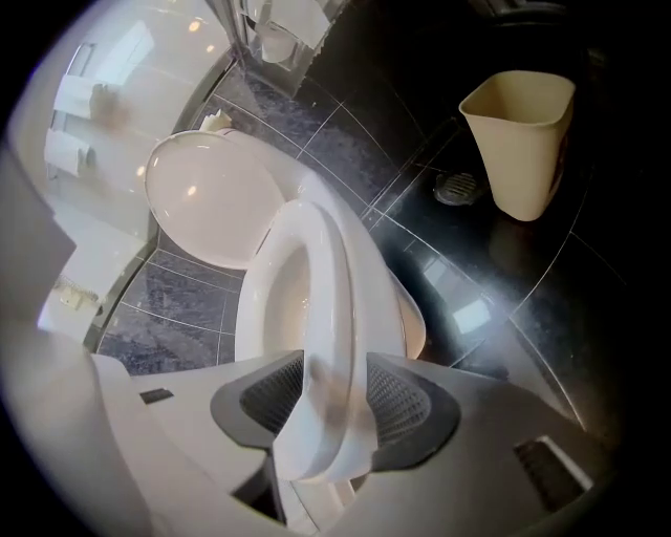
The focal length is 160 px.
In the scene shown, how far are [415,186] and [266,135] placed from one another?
24.40 inches

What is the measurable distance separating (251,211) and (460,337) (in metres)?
0.637

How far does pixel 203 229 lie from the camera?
369mm

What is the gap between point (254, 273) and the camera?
1.280 ft

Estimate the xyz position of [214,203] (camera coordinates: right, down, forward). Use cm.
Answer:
(-32.5, -18.6, 34.0)

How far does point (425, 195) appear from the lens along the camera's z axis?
544 millimetres

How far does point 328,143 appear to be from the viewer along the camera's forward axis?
0.513m

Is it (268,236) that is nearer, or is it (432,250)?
(268,236)

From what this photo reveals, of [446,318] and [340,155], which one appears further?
[340,155]

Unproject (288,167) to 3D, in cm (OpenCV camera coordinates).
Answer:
(-13.3, -29.8, 38.4)

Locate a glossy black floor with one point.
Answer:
(493, 305)

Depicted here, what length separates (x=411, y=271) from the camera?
1.666 ft

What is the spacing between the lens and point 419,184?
22.65 inches

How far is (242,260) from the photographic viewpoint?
0.436 m

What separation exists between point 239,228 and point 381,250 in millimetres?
511

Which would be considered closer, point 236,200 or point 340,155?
point 236,200

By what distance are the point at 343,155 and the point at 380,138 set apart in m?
0.183

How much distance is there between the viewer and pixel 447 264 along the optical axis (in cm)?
42.1
